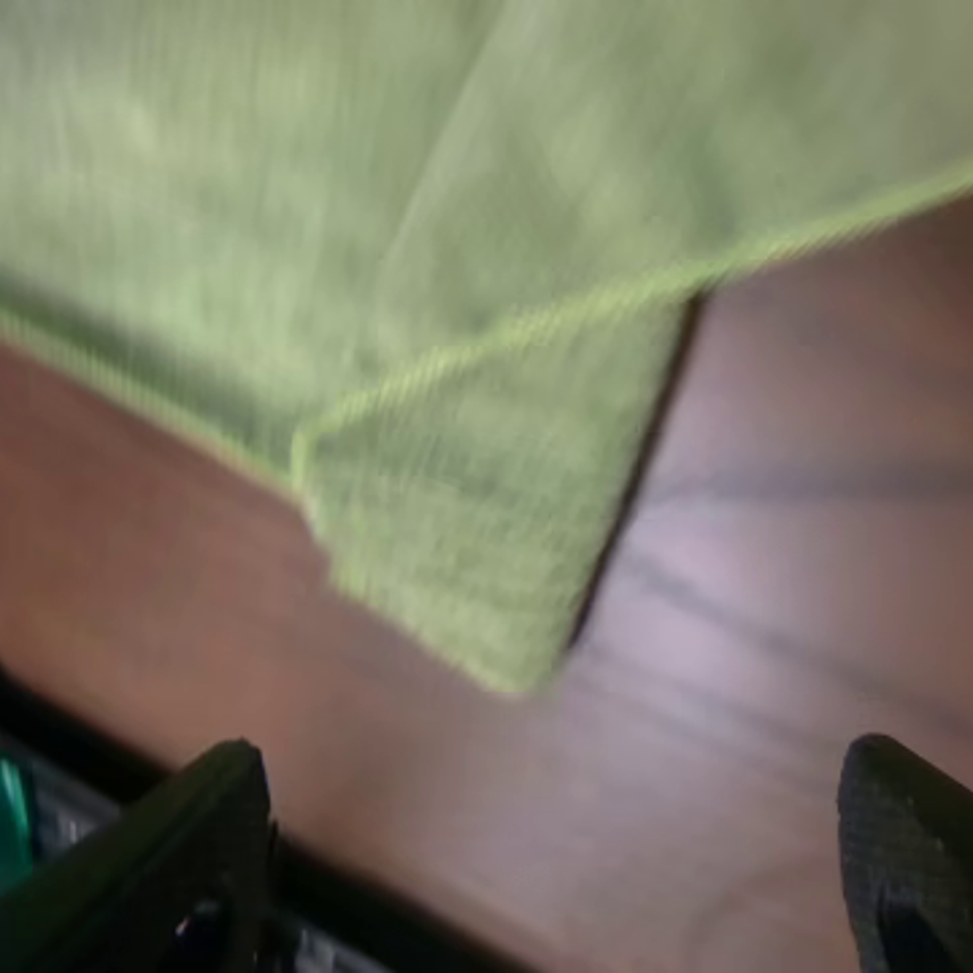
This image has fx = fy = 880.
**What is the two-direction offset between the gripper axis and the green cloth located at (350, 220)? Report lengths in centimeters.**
4.5 centimeters left and 4.3 centimeters up

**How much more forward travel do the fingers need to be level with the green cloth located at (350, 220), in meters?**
0.134 meters

